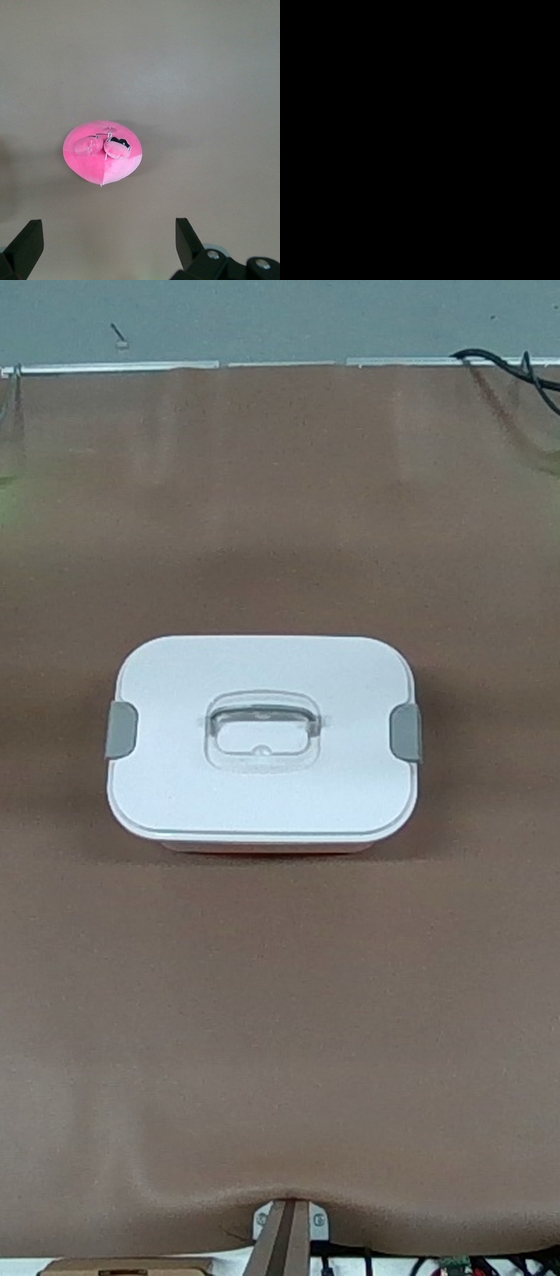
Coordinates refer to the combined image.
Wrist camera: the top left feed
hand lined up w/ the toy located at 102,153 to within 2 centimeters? No
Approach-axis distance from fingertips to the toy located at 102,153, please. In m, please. 0.310
